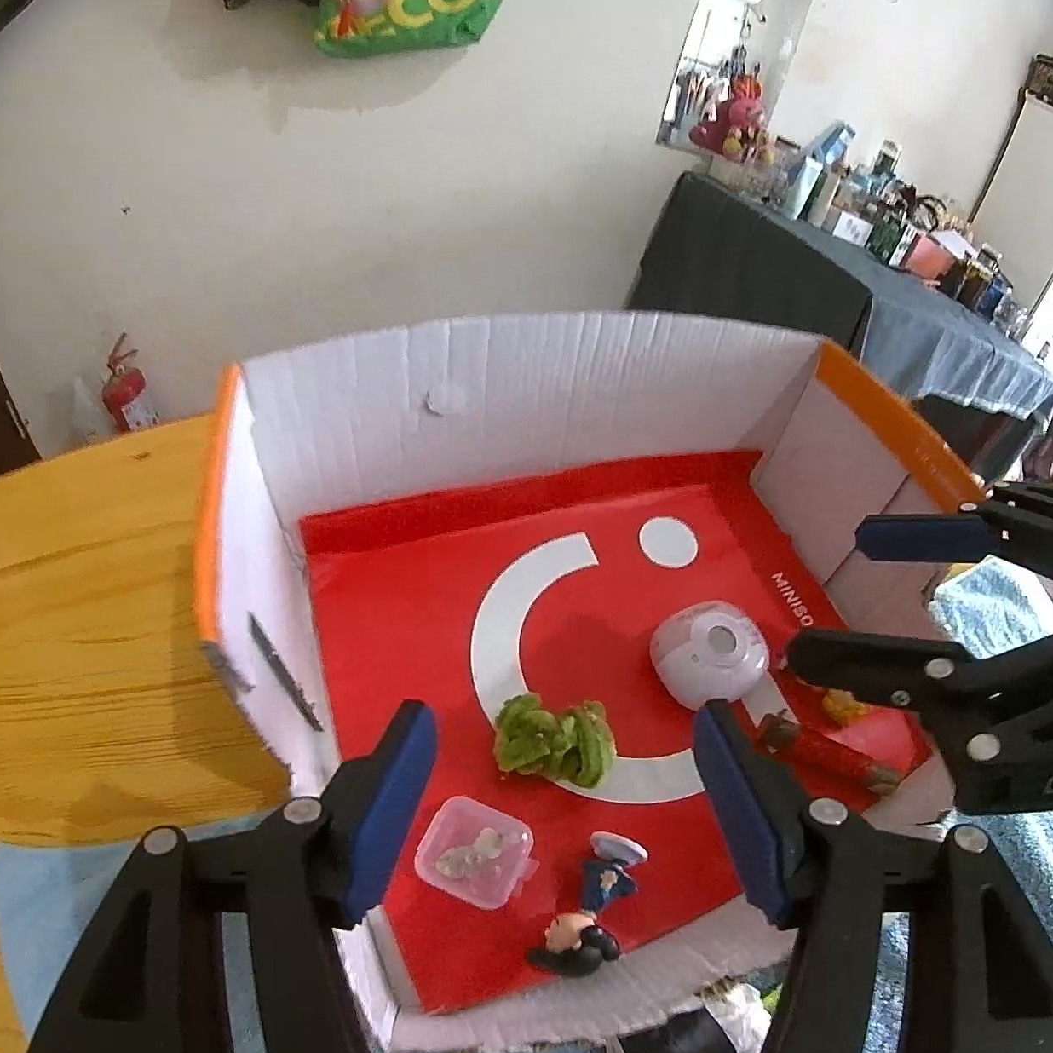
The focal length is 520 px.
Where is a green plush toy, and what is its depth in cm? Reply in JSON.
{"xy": [555, 739], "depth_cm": 16.8}
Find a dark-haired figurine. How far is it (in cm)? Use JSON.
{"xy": [589, 910], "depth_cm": 14.3}
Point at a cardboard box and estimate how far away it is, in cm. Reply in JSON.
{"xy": [530, 386], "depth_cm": 20.4}
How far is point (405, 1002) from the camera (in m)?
0.127
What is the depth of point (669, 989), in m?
0.120
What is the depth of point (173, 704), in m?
0.176
